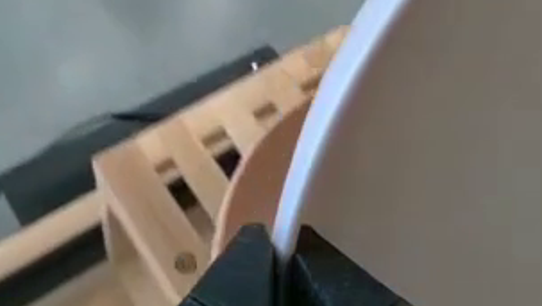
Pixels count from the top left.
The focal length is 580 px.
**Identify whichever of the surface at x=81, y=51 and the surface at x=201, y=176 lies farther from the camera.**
surface at x=81, y=51

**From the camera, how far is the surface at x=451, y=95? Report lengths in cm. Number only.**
11.1

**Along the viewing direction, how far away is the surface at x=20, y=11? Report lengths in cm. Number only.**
141.6

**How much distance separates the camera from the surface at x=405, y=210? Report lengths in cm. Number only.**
11.5

